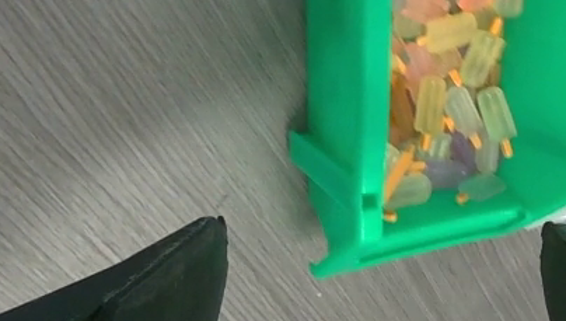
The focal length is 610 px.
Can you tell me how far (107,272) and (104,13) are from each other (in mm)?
154

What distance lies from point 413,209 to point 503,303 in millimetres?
133

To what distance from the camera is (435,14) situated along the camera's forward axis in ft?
0.874

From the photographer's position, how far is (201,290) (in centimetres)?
13.5

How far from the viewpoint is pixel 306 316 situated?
1.040 feet

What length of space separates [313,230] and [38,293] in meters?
0.121

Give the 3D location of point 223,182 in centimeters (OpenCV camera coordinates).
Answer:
(-2.5, 1.0, 28.1)

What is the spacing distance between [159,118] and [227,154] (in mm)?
34

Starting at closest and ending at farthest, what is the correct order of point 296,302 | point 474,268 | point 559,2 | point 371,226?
point 371,226 → point 559,2 → point 296,302 → point 474,268

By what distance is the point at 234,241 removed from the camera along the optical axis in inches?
11.47

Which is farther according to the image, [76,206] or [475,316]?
[475,316]

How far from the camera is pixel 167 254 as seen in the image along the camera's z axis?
12.4 centimetres

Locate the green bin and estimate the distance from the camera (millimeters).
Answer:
(359,104), 210 millimeters

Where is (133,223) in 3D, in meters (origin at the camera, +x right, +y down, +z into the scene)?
(-0.062, 0.027, 0.273)

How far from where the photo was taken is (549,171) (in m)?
0.273

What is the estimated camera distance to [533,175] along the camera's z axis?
0.284 metres

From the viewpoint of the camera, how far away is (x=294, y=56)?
274 mm

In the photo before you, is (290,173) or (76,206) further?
(290,173)
